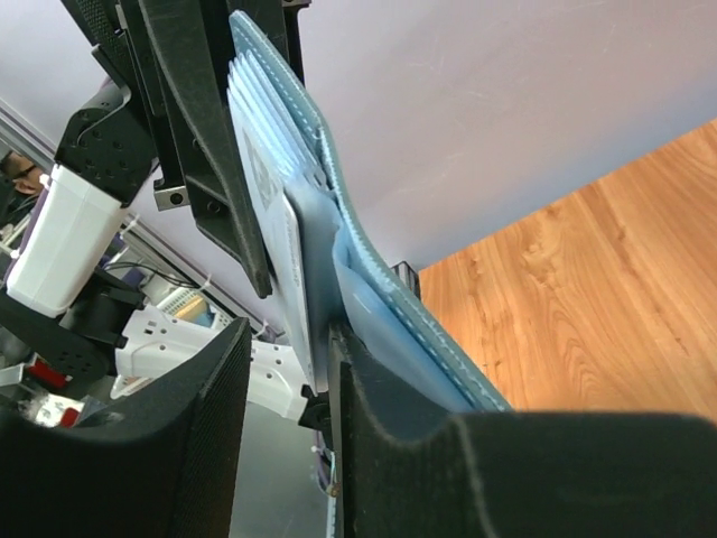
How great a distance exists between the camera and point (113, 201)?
336 mm

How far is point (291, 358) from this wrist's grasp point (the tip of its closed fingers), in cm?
35.4

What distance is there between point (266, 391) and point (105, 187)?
0.247 meters

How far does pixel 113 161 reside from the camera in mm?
314

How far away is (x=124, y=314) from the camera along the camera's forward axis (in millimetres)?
455

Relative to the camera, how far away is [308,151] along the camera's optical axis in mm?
111

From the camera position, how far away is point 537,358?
532 mm

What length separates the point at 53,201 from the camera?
13.18 inches

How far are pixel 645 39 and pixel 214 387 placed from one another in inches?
25.96

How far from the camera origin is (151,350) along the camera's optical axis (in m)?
0.448

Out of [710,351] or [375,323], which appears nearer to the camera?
[375,323]

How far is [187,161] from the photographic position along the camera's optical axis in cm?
20.3

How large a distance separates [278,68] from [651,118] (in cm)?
64.8

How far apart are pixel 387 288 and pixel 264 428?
0.691 metres

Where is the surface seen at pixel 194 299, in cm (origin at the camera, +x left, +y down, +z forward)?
(28.4, 5.3, 80.9)

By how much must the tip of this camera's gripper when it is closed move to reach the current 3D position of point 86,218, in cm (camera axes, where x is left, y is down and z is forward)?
(18.5, -5.7, 19.7)

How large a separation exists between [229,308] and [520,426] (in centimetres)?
83.6

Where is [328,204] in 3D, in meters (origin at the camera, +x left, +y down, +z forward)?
(0.007, -0.015, 0.109)

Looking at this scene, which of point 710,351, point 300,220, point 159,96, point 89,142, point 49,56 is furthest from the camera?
point 49,56

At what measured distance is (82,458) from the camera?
4.2 cm

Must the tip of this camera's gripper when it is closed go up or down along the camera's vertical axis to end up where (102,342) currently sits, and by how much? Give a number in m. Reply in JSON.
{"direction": "down", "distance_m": 0.051}

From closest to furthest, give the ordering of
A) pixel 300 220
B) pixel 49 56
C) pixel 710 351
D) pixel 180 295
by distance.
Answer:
pixel 300 220 → pixel 710 351 → pixel 49 56 → pixel 180 295

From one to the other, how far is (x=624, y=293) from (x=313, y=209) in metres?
0.498

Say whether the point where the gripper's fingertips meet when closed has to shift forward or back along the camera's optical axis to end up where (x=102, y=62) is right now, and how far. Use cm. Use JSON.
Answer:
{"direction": "forward", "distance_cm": 12.4}

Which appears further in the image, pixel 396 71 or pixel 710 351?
pixel 396 71

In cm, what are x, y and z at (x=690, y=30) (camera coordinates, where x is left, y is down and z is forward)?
(-36.5, -26.4, 56.8)
